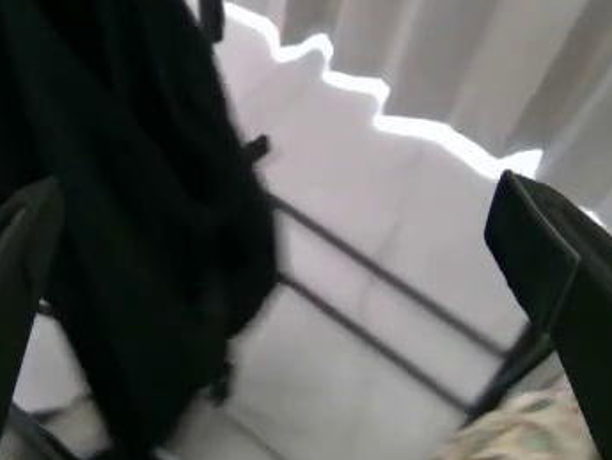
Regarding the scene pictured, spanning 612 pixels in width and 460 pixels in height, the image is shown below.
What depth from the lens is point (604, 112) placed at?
109.2 centimetres

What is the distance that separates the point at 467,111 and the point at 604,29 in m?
0.333

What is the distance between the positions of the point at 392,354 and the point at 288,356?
210 millimetres

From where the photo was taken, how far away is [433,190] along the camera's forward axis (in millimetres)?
1385

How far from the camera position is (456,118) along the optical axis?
1319 millimetres

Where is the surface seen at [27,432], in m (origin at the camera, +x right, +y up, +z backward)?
(-0.169, -0.123, -0.333)

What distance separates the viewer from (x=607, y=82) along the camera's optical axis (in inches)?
41.34

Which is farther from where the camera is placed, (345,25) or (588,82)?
(345,25)

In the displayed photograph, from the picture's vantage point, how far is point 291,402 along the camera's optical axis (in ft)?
3.650

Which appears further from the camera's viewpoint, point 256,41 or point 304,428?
point 256,41

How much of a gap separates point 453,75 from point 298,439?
802 mm

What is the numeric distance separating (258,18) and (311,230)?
2.018ft

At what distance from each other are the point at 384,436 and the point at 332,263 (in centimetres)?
36.3

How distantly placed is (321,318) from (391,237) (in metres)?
0.257

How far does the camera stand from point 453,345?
47.73 inches

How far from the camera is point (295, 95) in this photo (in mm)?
1491

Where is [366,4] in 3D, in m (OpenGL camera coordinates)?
(0.130, 0.501, -1.271)

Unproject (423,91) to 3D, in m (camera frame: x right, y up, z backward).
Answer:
(0.258, 0.314, -1.320)

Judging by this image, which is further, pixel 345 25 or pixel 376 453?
pixel 345 25

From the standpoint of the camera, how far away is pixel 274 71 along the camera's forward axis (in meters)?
1.521

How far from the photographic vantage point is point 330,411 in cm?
111.4
